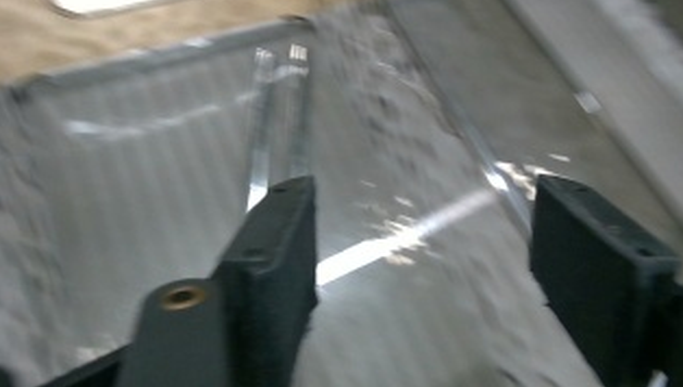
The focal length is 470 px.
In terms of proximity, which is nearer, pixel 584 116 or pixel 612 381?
pixel 612 381

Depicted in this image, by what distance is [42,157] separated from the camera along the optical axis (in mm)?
222

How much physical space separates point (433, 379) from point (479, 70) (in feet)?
0.477

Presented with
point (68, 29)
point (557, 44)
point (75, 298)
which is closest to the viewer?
point (75, 298)

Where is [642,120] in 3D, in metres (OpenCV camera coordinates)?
(0.186, -0.045, 0.272)

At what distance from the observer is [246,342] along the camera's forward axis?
0.237 ft

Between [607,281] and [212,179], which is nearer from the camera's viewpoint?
[607,281]

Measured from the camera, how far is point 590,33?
0.978 feet

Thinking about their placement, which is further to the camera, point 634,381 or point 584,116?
point 584,116

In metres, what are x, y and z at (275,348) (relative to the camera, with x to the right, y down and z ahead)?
(-0.010, 0.023, 0.073)

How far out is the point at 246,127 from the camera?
9.41 inches

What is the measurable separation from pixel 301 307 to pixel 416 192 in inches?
5.43

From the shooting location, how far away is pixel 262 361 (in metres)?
0.073

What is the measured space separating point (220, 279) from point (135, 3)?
0.201m

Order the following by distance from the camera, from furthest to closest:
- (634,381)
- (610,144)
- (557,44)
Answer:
(557,44), (610,144), (634,381)

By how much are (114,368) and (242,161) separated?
16.9 centimetres

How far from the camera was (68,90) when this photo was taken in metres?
0.238

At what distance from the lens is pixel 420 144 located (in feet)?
0.635

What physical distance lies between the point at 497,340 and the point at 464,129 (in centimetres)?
9.2

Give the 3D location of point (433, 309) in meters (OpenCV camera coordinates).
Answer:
(0.042, 0.052, 0.210)

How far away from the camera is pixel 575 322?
8.4cm

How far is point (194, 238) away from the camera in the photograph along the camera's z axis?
214mm

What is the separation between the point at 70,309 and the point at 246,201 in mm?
80
